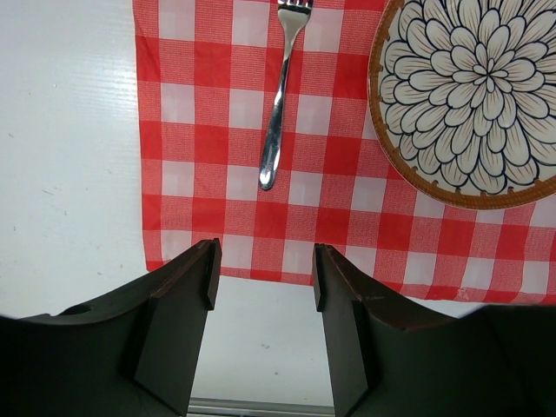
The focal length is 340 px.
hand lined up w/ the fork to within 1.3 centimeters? nope
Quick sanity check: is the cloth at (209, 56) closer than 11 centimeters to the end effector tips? nope
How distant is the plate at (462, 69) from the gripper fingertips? 23.1 centimeters
